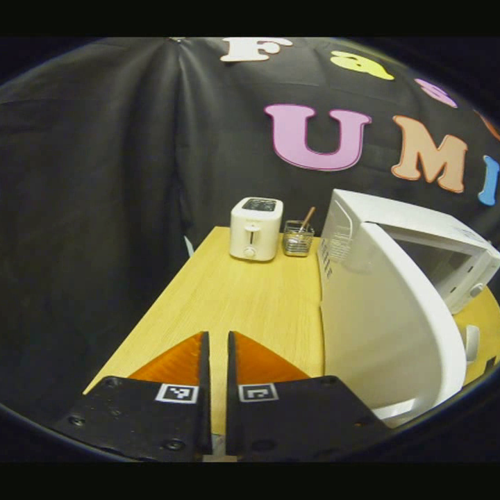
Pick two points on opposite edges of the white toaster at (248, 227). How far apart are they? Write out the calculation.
Actual span ≈ 12.7 cm
Edges: (230, 225), (279, 231)
Span in the image = sqrt((279 - 230)^2 + (231 - 225)^2) = 49 px
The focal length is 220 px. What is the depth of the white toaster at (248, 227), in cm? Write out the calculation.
Distance = focal length * actual span / span in the image = 220 * 12.7 / 49 = 57.0 cm
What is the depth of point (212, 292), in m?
0.49
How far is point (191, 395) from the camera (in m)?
0.06
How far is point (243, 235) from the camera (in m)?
0.57
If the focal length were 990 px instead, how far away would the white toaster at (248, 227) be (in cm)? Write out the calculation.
Distance = focal length * actual span / span in the image = 990 * 12.7 / 49 = 256.6 cm
